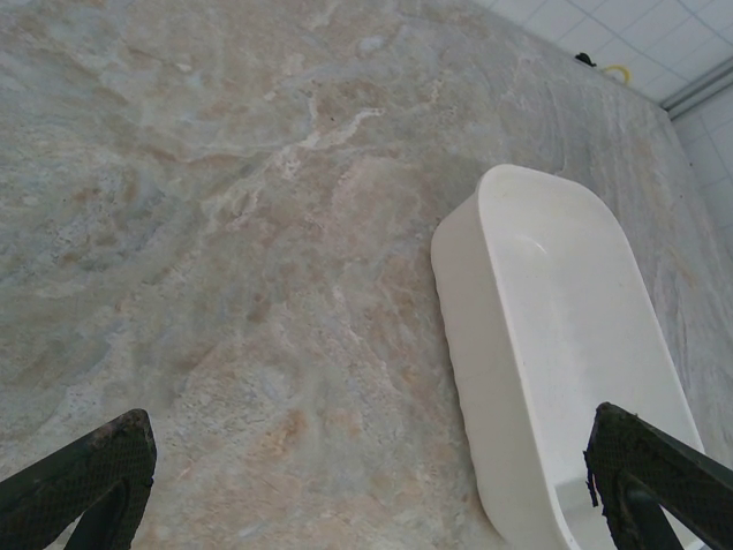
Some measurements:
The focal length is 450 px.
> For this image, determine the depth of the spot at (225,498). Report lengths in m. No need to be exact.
0.20 m from the camera.
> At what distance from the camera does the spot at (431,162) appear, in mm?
Maybe 363 mm.
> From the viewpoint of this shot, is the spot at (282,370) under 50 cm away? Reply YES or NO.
YES.
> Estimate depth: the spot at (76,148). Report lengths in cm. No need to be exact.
22 cm from the camera.
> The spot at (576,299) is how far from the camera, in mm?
370 mm from the camera.
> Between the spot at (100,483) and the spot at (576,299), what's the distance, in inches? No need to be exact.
About 14 in.
